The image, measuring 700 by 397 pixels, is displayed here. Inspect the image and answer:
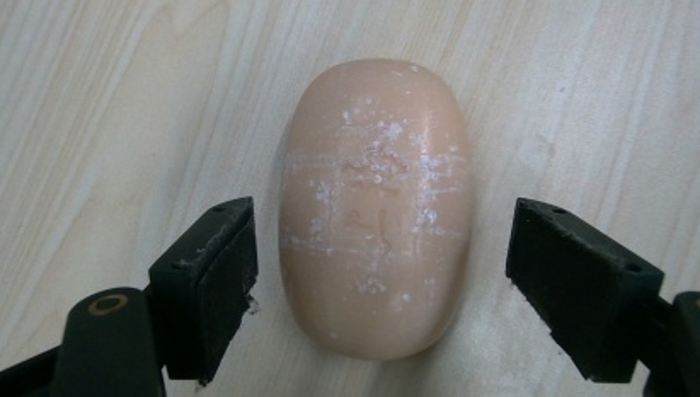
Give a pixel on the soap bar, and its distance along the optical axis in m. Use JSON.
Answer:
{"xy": [375, 205], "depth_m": 0.103}

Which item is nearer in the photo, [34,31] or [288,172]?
[288,172]

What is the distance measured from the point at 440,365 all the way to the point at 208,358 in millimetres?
84

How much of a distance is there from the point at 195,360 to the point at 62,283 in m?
0.105

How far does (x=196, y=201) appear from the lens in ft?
0.445

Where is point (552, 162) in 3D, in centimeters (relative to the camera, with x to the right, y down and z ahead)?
(6.9, -1.2, 12.6)

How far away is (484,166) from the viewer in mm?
128

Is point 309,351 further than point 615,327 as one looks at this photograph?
Yes

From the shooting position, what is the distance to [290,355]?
0.130 m

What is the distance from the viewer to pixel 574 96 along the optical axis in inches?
4.97

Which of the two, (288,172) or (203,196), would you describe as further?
(203,196)

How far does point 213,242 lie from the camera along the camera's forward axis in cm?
7.4

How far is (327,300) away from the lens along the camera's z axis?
10.4 cm

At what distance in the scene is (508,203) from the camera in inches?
4.98

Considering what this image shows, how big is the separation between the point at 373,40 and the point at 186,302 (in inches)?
4.26

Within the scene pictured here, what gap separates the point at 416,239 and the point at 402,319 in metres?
0.023

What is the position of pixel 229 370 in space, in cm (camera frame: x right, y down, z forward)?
(-4.3, 6.1, 13.1)

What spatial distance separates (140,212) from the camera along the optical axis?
0.137 meters
